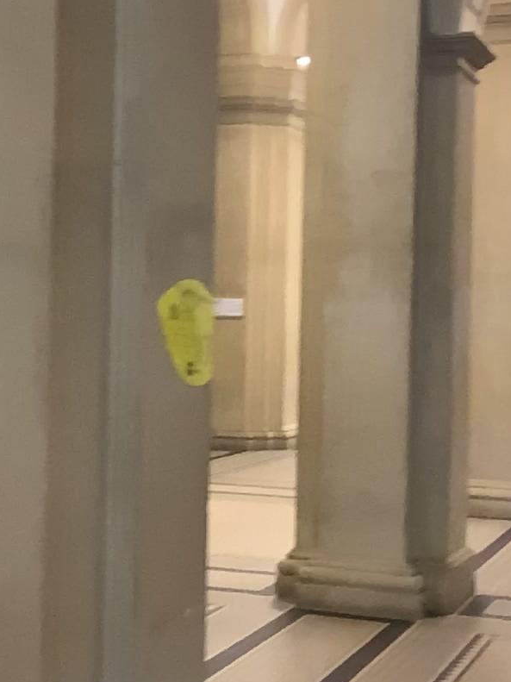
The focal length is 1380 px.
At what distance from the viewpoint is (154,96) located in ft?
12.8

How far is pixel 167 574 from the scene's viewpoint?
4.04 meters

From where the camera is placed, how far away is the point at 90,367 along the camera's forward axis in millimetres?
3748

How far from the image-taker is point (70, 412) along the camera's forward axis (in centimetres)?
370

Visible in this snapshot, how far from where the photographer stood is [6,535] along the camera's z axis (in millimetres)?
3212
